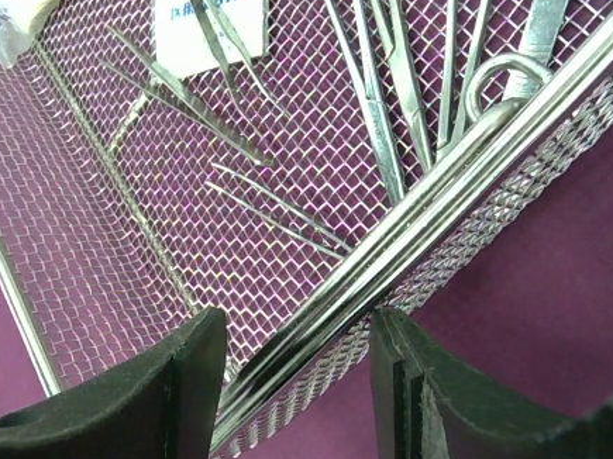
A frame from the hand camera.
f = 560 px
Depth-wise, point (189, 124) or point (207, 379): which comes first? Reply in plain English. Between point (189, 124) and point (207, 379), the lens is nearest to point (207, 379).
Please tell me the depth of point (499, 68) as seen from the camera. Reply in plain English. The z-distance from the camera to point (499, 68) is 16.5 cm.
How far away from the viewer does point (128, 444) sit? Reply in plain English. The estimated depth of point (128, 444) from the camera is 7.1 cm.
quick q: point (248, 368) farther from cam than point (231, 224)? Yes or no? No.
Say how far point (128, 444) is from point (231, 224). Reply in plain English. Taking depth into account, point (128, 444) and point (231, 224) are 17.2 cm apart.
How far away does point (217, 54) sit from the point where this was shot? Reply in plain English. The camera depth at point (217, 54) is 23.8 cm.
